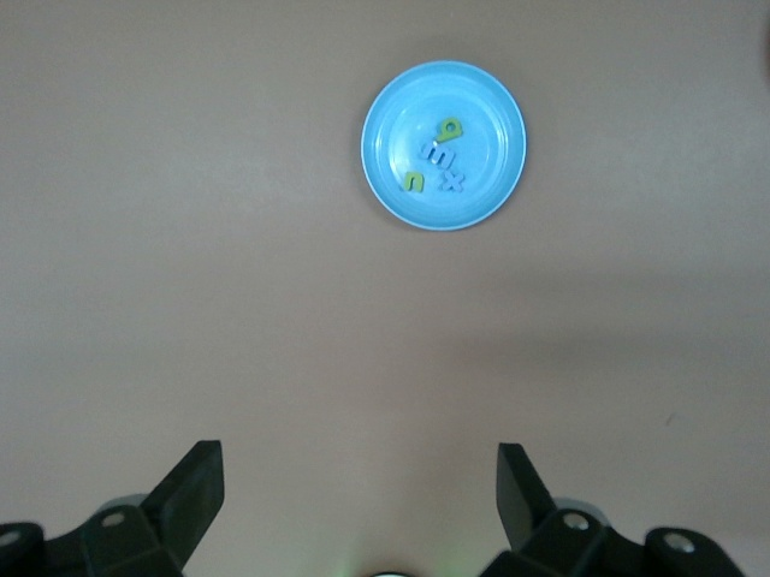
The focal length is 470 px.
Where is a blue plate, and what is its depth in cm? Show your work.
Location: (445, 135)
Edges: (443, 61), (443, 230)
Span in the image = 230 - 61 = 169 px
Real span ≈ 19.9 cm
Distance from the camera = focal length · real span / span in the image = 470 · 19.9 / 169 = 55.3 cm
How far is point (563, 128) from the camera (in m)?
0.578
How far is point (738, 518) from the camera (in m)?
0.651
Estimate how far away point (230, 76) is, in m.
0.585
